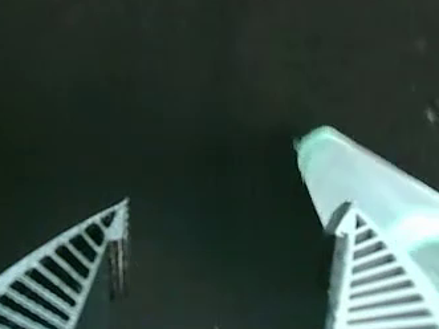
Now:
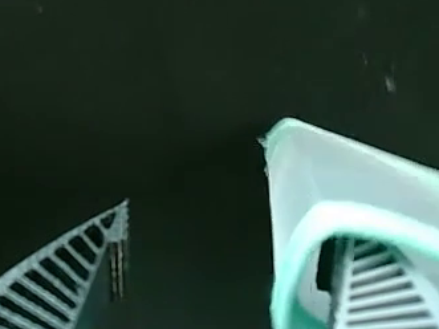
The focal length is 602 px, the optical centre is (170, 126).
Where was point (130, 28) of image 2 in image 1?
[202, 5]
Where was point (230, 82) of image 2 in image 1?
[283, 77]
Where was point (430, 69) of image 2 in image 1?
out of view
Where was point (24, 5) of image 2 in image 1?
out of view
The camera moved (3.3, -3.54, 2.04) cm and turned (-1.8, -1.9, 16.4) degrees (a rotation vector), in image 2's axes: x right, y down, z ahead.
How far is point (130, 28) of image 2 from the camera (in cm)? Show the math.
Same point in image 1: (202, 5)
Lens distortion: small
With the camera's turn undone = (202, 5) rotated by (1.8, 1.9, -16.4) degrees = (184, -22)
Disparity in x = 184 - 130 = 54 px
Pixels from centre = 184 - 170 = 14 px
Depth = (focal length · move right - pixels from centre · move ahead) / disparity = (602 · 3.3 - 14 · 2.04) / 54 = (1986.6 - 28.56) / 54 = 1958.04 / 54 = 36.3 cm
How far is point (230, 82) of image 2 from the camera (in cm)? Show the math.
Same point in image 1: (283, 77)
Lens distortion: small
With the camera's turn undone = (283, 77) rotated by (1.8, 1.9, -16.4) degrees = (283, 25)
Disparity in y = 25 - 82 = -57 px
Pixels from centre = 25 - 126 = -101 px
Depth = (focal length · move down - pixels from centre · move ahead) / disparity = (602 · (-3.54) - (-101) · 2.04) / (-57) = (-2131.08 - (-206.04)) / (-57) = -1925.04 / (-57) = 33.8 cm
